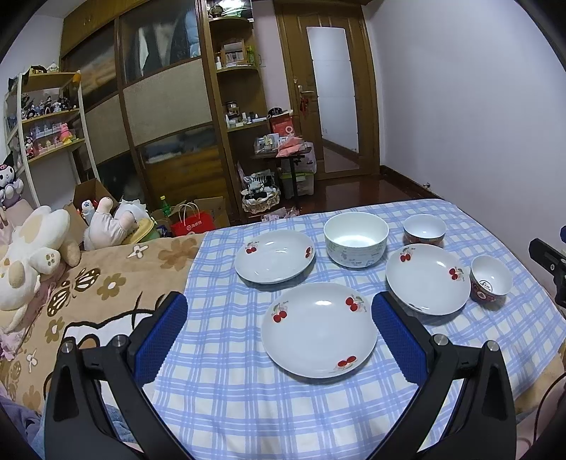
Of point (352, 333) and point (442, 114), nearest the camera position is point (352, 333).
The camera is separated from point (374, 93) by 177.5 centimetres.
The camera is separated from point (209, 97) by 118.4 centimetres.
